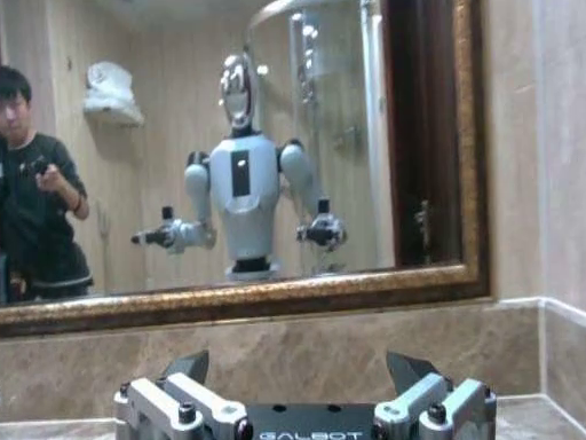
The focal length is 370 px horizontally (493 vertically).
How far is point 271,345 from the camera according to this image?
2.178 feet

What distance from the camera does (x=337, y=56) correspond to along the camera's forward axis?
2508mm

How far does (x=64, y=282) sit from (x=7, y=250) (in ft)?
0.803

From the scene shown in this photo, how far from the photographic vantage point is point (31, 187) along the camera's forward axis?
1561 millimetres

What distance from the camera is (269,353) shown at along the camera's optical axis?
664mm

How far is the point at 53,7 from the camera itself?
7.199 feet

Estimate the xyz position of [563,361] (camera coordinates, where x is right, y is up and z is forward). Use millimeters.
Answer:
(418, -165, 581)

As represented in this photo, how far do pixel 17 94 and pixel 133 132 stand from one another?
1501mm

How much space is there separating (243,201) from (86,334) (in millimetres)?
839

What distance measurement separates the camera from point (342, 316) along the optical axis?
0.656m

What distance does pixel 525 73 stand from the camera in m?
0.637

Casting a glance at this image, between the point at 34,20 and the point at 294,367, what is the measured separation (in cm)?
238.4

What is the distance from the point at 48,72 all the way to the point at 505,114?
7.939ft

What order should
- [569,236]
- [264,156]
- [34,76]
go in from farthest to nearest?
[34,76], [264,156], [569,236]

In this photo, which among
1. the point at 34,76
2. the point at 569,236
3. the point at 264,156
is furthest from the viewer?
the point at 34,76

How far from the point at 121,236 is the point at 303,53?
1675mm

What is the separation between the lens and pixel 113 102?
2562mm

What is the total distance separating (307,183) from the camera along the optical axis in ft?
5.069

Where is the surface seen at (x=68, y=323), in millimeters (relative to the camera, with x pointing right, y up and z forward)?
(-430, -148, 684)

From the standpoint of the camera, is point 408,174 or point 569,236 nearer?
point 569,236

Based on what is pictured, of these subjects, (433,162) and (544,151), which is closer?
(544,151)

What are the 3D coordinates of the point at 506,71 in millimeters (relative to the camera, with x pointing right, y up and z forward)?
(359, 187, 647)
